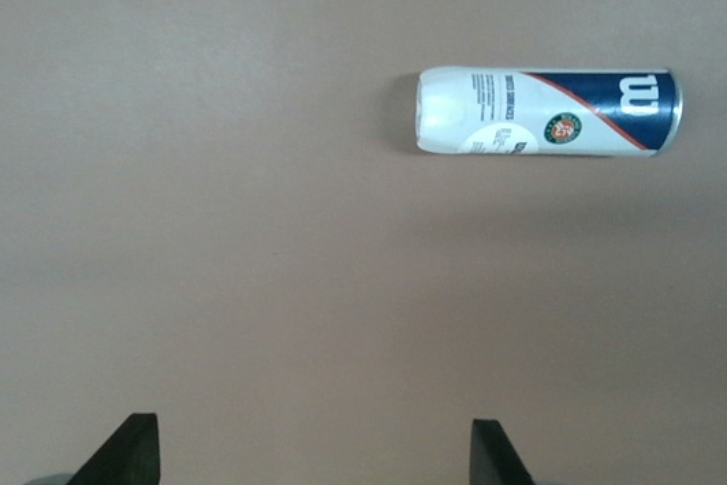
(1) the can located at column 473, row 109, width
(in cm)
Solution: 6.9
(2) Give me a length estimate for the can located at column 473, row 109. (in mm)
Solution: 215
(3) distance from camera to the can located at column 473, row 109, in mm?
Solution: 439
